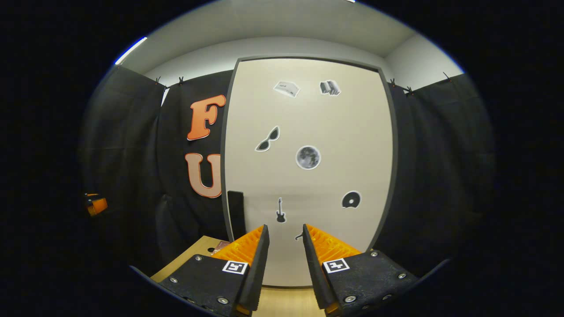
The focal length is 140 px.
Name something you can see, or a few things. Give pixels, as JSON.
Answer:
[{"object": "door", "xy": [308, 176]}]

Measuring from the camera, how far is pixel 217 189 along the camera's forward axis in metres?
0.757

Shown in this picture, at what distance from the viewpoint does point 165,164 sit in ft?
2.375

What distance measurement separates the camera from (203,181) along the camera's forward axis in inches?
29.61

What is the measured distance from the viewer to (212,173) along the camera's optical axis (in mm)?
758

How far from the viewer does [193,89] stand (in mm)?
747

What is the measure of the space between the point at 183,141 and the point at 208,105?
29.5 centimetres

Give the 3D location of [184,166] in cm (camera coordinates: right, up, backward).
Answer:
(-62.9, -3.4, -75.0)

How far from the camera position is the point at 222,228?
802mm

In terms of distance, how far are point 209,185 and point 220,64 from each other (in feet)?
3.981

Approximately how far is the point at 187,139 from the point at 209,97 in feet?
1.152

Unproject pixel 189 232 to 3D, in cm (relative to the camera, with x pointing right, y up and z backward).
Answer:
(-64.9, -55.5, -71.1)

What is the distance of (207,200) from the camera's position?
766mm

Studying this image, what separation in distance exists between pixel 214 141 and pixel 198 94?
435 millimetres

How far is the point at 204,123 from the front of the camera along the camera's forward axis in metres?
0.735
